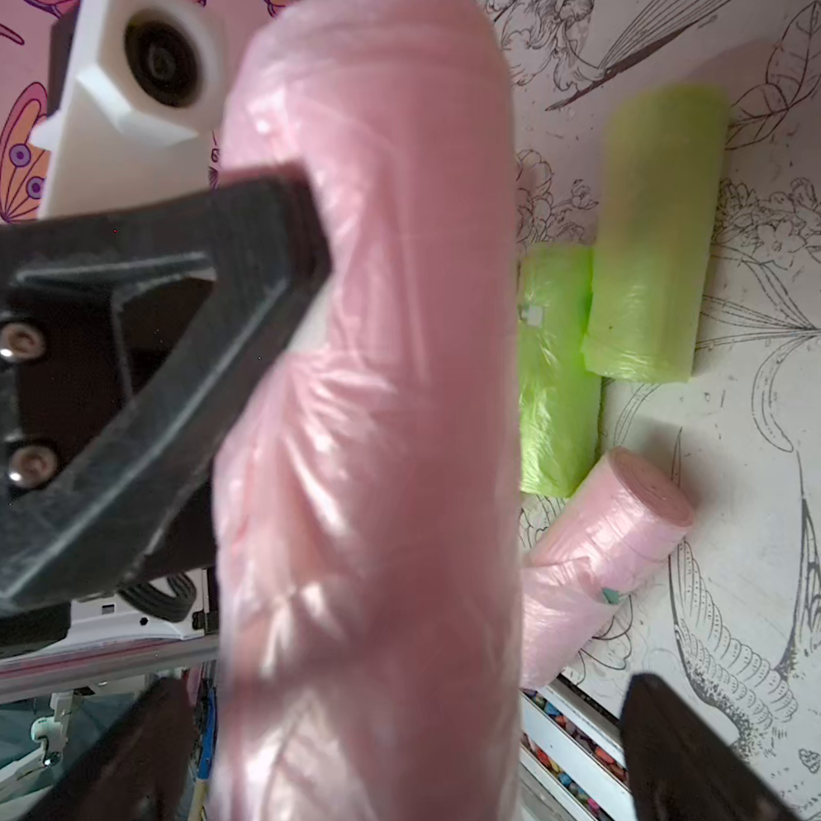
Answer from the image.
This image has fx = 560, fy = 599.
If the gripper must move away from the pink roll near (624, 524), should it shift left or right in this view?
left

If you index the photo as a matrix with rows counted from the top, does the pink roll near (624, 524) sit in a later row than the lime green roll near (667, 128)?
yes

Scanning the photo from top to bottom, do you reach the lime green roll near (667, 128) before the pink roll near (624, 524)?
yes

